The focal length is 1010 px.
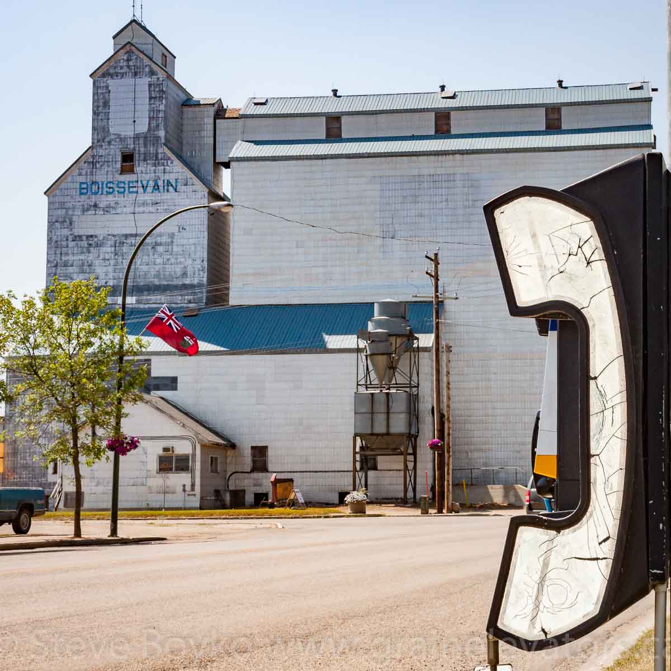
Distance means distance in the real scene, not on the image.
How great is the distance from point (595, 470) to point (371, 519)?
111ft

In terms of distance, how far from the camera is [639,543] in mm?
3385

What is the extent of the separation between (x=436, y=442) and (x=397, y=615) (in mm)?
31896

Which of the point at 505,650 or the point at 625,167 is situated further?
the point at 505,650

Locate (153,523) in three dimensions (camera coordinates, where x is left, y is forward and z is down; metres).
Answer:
(6.29, 35.00, 6.48)

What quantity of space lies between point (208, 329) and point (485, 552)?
3717cm

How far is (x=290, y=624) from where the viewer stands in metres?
8.86

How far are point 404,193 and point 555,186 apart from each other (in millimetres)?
8282

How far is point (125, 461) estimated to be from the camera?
47938 millimetres

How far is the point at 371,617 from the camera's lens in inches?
371

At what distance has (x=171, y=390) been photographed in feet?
170

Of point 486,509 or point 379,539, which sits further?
point 486,509

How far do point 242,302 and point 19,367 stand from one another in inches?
1203

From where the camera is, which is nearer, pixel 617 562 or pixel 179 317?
pixel 617 562

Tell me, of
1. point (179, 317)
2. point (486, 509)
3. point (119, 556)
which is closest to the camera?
point (119, 556)

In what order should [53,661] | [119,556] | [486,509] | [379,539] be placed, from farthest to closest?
[486,509] → [379,539] → [119,556] → [53,661]

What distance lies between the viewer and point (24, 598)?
10.8 metres

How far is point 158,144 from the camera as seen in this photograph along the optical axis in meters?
59.2

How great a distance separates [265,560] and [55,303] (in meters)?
12.5

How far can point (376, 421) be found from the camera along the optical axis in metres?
47.6

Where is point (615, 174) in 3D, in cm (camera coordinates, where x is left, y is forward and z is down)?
(-97, 350, -55)

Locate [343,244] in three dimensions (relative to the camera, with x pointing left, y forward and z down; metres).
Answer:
(-0.42, 56.06, -5.06)

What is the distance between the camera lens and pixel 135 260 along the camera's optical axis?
58.9m
